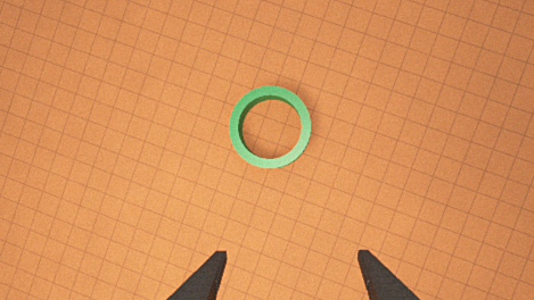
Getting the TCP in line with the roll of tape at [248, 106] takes 2.0 inches left and 0.9 inches up.
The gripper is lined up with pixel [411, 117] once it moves 5.8 inches right and 0.4 inches up.
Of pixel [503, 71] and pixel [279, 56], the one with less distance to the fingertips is pixel [279, 56].
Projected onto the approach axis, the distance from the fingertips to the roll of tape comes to 9.6 inches.
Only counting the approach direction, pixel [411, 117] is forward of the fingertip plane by 9.4 inches.
